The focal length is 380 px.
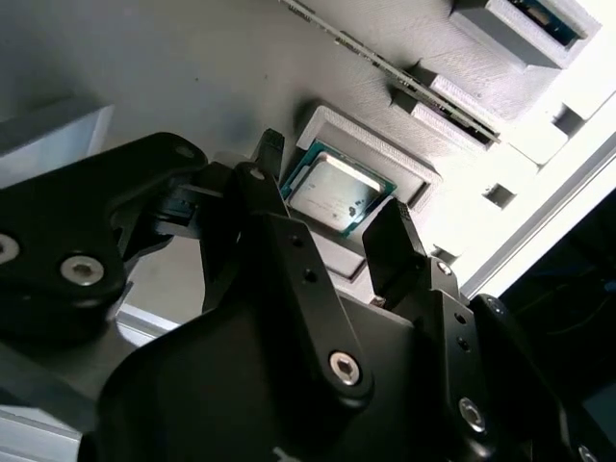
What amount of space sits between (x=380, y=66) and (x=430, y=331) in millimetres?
91

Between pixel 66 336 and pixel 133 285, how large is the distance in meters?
0.134

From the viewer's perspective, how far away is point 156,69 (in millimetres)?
141

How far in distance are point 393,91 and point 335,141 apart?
0.030 meters

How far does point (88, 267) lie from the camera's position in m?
0.064

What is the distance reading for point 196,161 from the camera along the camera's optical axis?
4.12 inches

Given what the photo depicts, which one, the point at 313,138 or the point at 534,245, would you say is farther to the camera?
the point at 534,245

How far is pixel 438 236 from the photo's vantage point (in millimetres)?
186

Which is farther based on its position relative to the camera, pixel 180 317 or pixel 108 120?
pixel 180 317

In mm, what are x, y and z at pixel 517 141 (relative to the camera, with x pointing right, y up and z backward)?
(91, 38, -163)

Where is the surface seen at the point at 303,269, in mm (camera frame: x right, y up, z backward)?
(-1, -9, -83)

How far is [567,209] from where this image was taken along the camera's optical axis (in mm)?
179

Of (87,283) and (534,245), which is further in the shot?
(534,245)

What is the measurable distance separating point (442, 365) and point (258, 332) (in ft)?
0.127

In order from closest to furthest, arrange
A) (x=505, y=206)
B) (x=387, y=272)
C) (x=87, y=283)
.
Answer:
(x=87, y=283), (x=387, y=272), (x=505, y=206)

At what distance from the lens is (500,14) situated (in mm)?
114

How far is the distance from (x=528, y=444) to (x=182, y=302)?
0.159m

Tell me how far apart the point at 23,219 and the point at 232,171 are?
0.192 ft

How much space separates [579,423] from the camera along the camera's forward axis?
3.35 inches

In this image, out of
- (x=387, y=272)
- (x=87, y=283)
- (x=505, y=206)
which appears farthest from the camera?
(x=505, y=206)

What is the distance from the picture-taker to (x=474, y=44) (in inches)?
5.51

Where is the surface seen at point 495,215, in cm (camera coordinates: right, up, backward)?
(9.0, 0.7, -18.2)

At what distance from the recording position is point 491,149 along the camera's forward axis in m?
0.133
